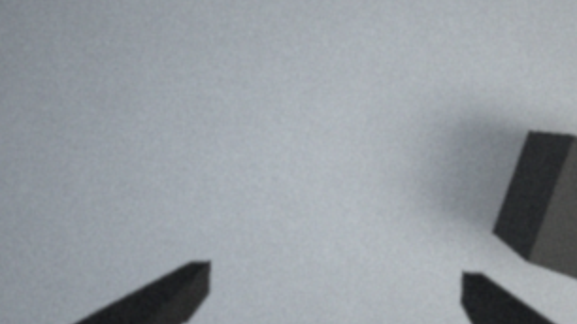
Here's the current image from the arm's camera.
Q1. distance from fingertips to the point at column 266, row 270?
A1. 25 cm.

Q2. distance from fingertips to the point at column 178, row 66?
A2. 28 cm.

